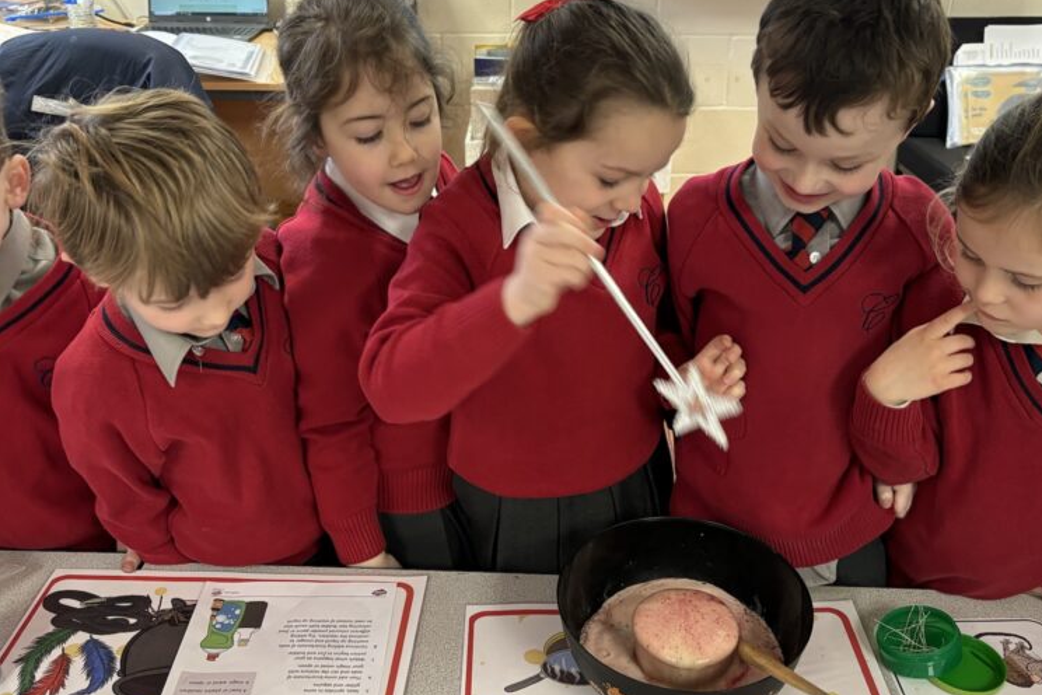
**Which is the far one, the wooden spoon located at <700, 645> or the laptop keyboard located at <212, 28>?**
the laptop keyboard

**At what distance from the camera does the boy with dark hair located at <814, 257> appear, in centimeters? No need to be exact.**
130 centimeters

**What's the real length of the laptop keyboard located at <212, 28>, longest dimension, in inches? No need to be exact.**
11 inches

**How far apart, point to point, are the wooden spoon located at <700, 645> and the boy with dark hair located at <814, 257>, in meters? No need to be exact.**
0.39 meters

